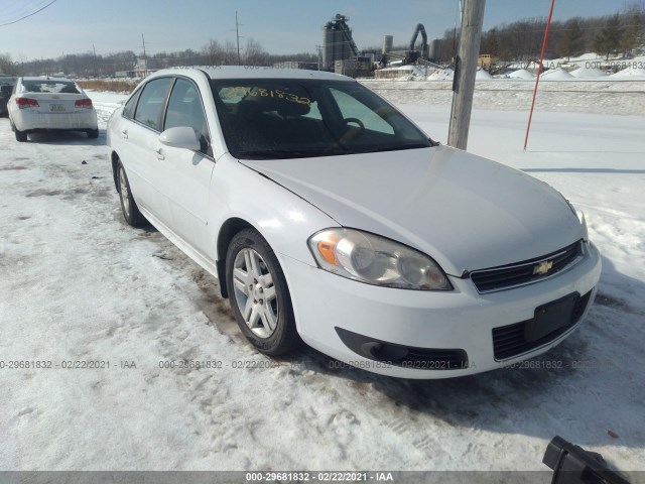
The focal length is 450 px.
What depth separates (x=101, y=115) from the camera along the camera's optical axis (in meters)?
16.4

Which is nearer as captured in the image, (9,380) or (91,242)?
(9,380)

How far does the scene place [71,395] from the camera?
2.25 meters

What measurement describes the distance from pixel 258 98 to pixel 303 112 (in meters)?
0.33

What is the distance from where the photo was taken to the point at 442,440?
6.61 ft

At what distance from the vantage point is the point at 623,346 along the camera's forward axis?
269 cm

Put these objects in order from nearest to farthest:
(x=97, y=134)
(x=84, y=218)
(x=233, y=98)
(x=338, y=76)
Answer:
(x=233, y=98)
(x=338, y=76)
(x=84, y=218)
(x=97, y=134)

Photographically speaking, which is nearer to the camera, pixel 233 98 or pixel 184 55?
pixel 233 98

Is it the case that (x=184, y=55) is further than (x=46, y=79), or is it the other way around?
(x=184, y=55)

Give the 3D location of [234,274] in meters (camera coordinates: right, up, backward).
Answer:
(-0.51, -0.19, -2.64)

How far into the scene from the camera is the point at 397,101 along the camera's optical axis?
19.1 m

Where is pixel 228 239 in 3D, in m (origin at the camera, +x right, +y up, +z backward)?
(-0.56, 0.01, -2.68)

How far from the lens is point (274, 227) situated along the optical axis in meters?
2.21

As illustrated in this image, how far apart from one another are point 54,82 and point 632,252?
12.0m

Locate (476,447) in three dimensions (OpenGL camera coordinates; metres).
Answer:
(0.67, -0.90, -1.98)

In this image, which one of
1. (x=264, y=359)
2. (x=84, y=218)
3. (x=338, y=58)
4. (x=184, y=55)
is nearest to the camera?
(x=264, y=359)

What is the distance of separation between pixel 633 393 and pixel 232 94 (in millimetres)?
2927

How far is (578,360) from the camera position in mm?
2564

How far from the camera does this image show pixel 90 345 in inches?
104

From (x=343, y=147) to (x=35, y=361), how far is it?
2201 mm

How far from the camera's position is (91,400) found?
7.29 ft

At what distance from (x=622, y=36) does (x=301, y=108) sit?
170 feet

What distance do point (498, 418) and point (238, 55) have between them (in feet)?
155
